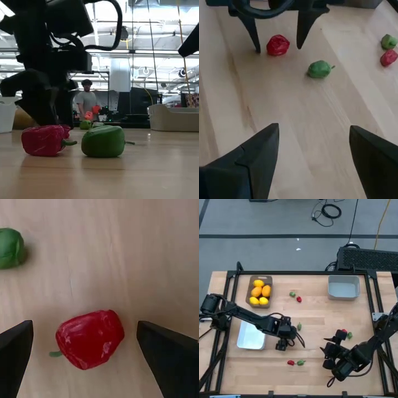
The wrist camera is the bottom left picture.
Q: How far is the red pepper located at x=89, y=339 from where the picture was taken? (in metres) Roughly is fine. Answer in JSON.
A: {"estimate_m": 0.09}
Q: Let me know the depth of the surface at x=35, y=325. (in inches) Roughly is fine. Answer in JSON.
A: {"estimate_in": 4}
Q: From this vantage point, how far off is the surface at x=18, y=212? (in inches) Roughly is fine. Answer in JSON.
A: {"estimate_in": 4}
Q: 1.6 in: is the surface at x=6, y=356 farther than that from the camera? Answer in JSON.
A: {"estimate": true}
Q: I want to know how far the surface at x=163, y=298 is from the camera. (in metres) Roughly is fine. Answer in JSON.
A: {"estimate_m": 0.11}
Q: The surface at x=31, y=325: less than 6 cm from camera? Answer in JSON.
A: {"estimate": false}
